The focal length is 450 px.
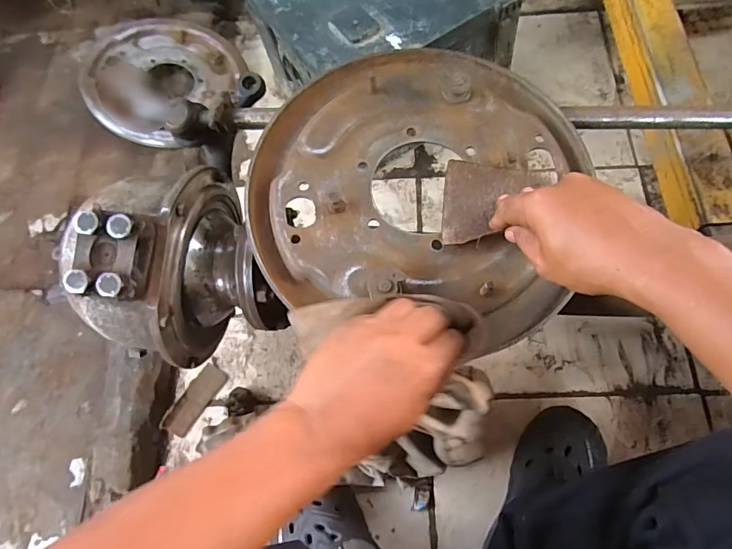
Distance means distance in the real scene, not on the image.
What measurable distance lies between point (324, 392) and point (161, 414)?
551mm

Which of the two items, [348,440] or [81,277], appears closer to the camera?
[348,440]

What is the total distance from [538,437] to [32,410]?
0.761 metres

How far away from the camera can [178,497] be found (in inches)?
9.03

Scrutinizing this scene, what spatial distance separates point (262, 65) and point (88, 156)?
0.379 meters

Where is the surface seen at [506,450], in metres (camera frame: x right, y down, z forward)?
(0.204, 0.254, 0.629)

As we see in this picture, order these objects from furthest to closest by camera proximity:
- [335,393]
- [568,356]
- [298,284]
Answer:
[568,356], [298,284], [335,393]

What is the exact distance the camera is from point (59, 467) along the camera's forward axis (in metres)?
0.702

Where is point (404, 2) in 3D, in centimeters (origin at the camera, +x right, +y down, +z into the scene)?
(6.0, -41.5, 67.8)

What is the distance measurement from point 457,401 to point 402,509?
1.125 ft

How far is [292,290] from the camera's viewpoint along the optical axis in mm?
380

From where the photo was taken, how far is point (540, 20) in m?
0.900

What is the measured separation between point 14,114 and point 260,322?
0.868m

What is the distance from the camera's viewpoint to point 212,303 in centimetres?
44.3

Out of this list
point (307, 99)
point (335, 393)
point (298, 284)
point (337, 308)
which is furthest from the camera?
point (307, 99)

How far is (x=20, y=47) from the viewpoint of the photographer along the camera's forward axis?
3.337ft

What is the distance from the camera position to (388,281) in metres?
0.346

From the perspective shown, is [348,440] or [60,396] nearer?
[348,440]

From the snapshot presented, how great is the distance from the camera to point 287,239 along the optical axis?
384 millimetres

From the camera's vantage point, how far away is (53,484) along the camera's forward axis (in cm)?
69.2

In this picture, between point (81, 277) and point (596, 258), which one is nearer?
point (596, 258)

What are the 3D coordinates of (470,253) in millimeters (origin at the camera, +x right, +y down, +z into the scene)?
(89, -18, 370)

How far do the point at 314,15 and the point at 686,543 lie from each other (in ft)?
2.476
